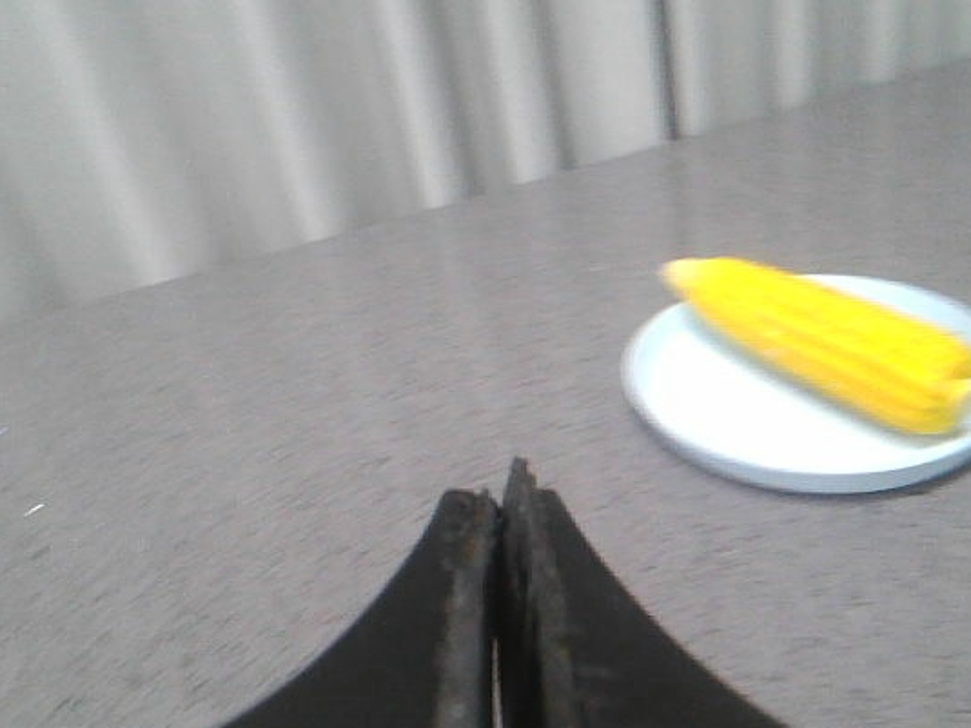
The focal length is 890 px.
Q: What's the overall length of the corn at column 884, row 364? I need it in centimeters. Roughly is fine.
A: Roughly 17 centimeters.
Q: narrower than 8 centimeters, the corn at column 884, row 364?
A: Yes.
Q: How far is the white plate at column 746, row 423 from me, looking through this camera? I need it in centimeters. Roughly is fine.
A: Roughly 44 centimeters.
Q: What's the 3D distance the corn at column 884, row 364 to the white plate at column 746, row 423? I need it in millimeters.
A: Roughly 71 millimeters.
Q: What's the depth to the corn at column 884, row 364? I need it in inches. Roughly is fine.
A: Roughly 16 inches.
